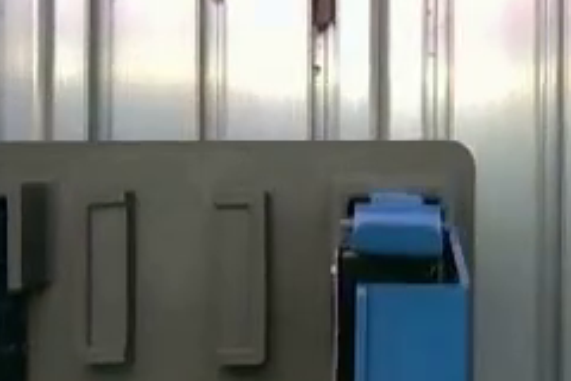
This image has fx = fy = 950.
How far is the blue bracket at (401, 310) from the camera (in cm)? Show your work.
Real span ~ 2.1 cm
Opposite edges: (356, 313), (467, 308)
Span in pixels = sqrt((467 - 356)**2 + (313 - 308)**2) = 111 px
Distance = focal length * real span / span in pixels = 950 * 2.1 / 111 = 18.0 cm
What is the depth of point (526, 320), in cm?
33.3
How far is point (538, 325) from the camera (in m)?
0.333
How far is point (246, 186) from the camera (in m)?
0.322
